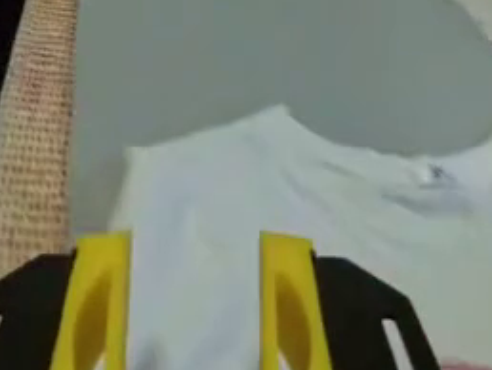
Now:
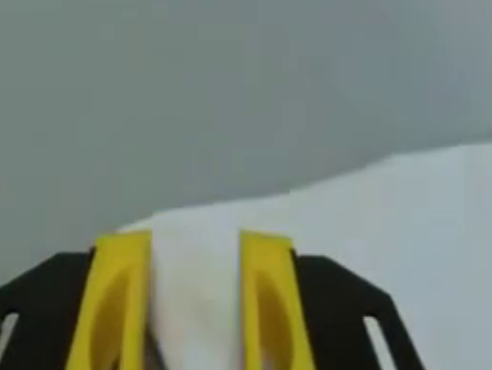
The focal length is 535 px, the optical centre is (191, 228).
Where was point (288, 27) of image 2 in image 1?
out of view
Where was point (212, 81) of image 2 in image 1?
out of view
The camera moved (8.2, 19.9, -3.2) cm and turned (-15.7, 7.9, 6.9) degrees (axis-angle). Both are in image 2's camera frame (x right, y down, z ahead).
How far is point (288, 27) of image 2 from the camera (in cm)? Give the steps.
Match in image 1: out of view, so can't triangulate
Depth by eye ≈ 32.5 cm
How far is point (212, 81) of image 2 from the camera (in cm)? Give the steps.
Match in image 1: out of view, so can't triangulate
Depth by eye ≈ 29.4 cm
